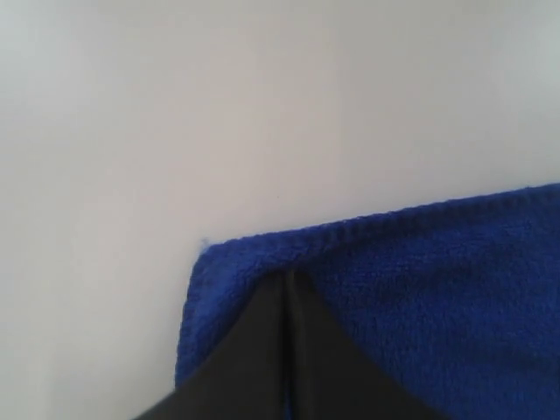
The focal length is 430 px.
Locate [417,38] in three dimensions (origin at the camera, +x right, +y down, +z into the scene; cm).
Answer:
(4.7, -5.1, 14.6)

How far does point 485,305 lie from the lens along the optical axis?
12.4 centimetres

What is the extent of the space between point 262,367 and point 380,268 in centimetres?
5.8

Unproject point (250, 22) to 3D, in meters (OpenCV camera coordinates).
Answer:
(-0.009, -0.055, 0.142)

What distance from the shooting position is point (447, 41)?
0.147 metres

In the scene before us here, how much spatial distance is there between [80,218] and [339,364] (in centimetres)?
8.7

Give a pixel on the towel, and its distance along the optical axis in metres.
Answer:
(437, 290), 0.123 metres

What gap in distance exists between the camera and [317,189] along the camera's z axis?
0.435 feet

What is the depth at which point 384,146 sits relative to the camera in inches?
5.40

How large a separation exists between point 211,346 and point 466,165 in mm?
95

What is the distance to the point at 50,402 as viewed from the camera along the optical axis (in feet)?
0.375

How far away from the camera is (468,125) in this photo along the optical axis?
0.141 metres

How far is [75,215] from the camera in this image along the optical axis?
12.5 centimetres

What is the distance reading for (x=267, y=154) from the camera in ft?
0.438

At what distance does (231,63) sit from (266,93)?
0.015 meters
